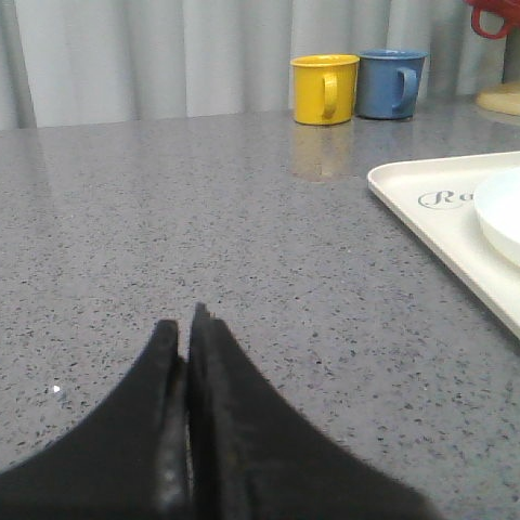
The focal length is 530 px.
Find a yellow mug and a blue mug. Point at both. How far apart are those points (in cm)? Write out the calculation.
Yellow mug: at (324, 76), depth: about 57.9 cm
Blue mug: at (389, 78), depth: about 58.4 cm
Gap across the image: about 7.2 cm
Depth gap = 58.4 - 57.9 = 0.5 cm
Straight-line distance = sqrt(gap across the image^2 + depth gap^2) = sqrt(7.2^2 + 0.5^2) = 7.2 cm
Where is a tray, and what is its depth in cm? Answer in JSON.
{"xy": [429, 192], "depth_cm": 39.7}
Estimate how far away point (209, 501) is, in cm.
8.1
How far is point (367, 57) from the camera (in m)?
0.594
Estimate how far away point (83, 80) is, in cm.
67.9
